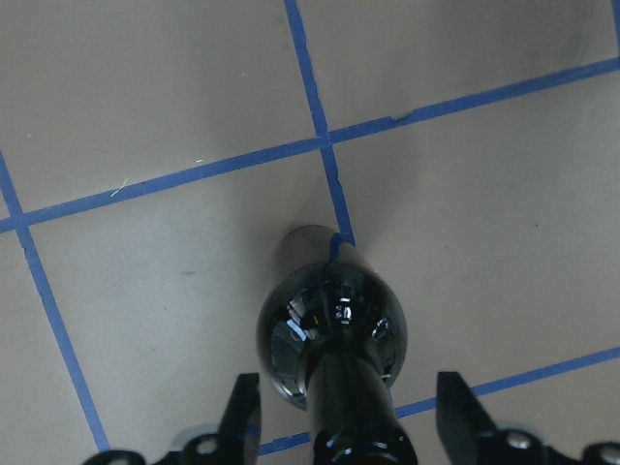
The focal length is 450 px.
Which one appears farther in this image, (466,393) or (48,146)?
(48,146)

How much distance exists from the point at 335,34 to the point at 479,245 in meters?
0.200

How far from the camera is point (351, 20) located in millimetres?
330

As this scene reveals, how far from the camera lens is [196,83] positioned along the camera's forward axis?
0.331 metres

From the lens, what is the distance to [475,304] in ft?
1.224

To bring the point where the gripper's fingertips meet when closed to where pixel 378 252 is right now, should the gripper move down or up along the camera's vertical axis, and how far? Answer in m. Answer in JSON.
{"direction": "up", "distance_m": 0.042}

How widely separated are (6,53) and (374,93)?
0.269 m

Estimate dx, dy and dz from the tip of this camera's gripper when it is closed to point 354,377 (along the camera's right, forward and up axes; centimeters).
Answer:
(0.2, -0.6, 0.8)

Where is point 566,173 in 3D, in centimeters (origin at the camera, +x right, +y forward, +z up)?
(20.2, 35.9, 4.6)

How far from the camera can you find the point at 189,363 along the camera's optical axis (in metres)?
0.367

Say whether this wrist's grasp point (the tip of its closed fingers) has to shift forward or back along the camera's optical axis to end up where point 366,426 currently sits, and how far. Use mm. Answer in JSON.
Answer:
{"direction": "back", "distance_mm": 34}

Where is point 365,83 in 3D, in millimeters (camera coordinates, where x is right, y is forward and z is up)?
(39, 338, 112)

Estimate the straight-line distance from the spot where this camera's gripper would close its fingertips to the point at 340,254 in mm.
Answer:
92

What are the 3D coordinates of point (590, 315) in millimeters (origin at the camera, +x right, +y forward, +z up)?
(235, 381, -71)

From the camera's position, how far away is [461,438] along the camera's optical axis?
12.8cm

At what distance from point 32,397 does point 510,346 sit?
40.0 cm

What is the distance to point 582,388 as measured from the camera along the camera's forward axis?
39.2 cm

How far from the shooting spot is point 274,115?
338mm

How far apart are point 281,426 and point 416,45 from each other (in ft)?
1.072

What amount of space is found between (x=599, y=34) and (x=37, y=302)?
19.04 inches

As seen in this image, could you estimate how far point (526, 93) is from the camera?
0.346m

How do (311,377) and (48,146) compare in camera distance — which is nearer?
(311,377)

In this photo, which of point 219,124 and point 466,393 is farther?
point 219,124

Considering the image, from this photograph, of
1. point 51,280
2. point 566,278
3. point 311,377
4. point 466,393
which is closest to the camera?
point 466,393

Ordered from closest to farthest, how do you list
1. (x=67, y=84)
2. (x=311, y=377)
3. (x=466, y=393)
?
1. (x=466, y=393)
2. (x=311, y=377)
3. (x=67, y=84)

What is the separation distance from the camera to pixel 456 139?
349 mm

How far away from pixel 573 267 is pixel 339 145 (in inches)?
8.67
